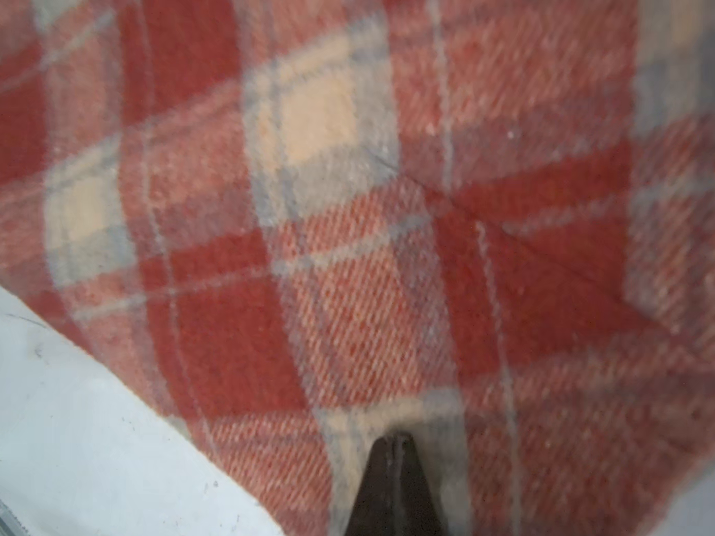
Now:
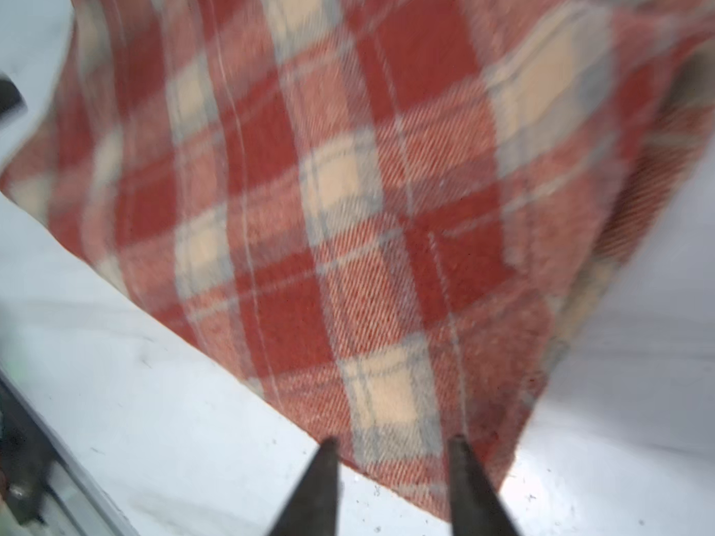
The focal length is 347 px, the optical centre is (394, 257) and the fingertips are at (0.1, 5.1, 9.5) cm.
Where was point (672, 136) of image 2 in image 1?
out of view
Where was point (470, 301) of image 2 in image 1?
[543, 353]
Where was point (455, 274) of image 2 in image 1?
[520, 302]
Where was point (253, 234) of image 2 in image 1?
[158, 192]
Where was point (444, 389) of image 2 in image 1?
[484, 486]
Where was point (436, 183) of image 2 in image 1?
[500, 132]
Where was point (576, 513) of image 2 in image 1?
out of view
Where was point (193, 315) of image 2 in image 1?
[78, 313]
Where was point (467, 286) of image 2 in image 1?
[541, 326]
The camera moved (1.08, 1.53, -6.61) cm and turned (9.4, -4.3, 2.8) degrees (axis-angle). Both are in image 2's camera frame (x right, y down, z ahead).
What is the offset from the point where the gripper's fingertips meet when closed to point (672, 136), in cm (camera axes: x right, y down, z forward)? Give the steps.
Match in image 1: out of view, so can't triangulate
Depth by eye ≈ 11.1 cm
Right of the camera ≈ 9.0 cm
Down from the camera ≈ -3.6 cm
Offset = (right, down, depth) − fingertips = (9.0, -3.6, 11.1) − (0.1, 5.1, 9.5) = (8.9, -8.7, 1.6) cm
Between the fingers? no
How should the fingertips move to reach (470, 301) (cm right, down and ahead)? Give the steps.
Match in image 1: (543, 353)
Lens distortion: small
Corrected for the turn = (543, 353) rotated by (-9.4, 4.3, -2.8) degrees = (592, 414)
Disparity in x = 592 − 470 = 122 px
Pixels from centre = 592 − 394 = 198 px
Depth = (focal length × move right − pixels from centre × move ahead) / disparity = (347 × 1.08 − 198 × (-6.61)) / 122 = (374.76 − (-1308.78)) / 122 = 1683.54 / 122 = 13.8 cm
Right of the camera ≈ 3.0 cm
Down from the camera ≈ 1.6 cm
Offset = (right, down, depth) − fingertips = (3.0, 1.6, 13.8) − (0.1, 5.1, 9.5) = (2.9, -3.5, 4.3) cm
Between the fingers? no
